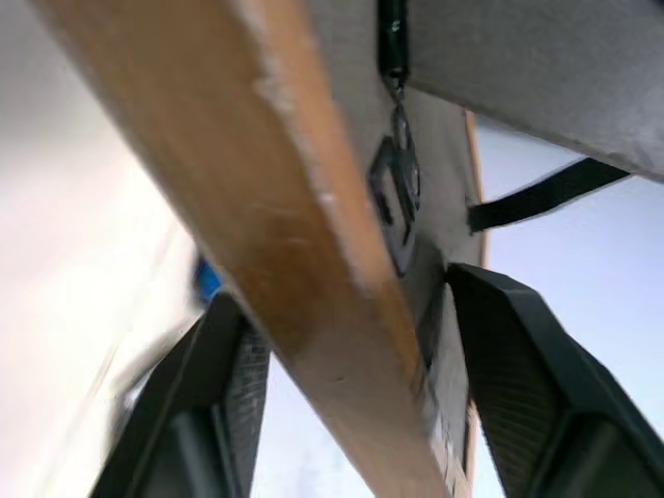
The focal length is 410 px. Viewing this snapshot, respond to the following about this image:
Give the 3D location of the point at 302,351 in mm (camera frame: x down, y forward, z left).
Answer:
(16, 65, 4)

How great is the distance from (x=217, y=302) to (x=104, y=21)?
0.157ft

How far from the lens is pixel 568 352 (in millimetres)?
65

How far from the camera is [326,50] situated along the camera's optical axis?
0.195 feet

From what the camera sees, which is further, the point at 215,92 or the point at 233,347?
the point at 233,347

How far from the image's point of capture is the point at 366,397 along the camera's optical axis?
7.0 cm

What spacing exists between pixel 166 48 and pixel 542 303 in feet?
0.237

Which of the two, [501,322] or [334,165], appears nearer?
[334,165]

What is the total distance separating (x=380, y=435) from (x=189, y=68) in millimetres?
69

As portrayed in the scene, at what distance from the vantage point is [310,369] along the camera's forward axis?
6.7 cm

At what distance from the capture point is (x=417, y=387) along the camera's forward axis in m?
0.069

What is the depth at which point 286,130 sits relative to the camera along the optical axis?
0.157ft

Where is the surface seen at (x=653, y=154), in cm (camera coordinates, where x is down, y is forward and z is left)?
(-1.7, 7.2, -5.8)

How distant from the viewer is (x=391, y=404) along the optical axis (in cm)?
7.0

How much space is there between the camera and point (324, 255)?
5.6 cm

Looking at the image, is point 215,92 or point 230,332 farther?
point 230,332

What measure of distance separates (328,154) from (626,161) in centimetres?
5.8

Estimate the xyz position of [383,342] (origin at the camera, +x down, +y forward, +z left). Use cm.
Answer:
(1.4, 6.1, -0.8)

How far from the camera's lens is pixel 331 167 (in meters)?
0.052

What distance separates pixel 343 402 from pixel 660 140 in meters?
0.071
